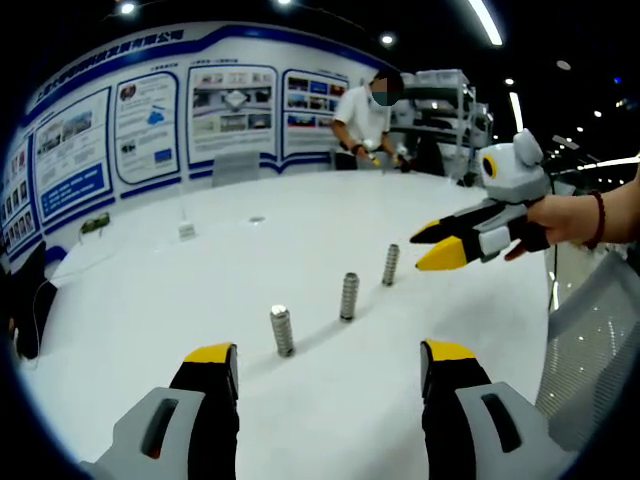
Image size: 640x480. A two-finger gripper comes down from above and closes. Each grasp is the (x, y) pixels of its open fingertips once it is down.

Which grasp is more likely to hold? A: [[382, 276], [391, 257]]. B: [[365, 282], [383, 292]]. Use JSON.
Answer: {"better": "A", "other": "misses"}

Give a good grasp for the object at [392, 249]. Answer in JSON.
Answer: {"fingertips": [[374, 263], [406, 269]]}

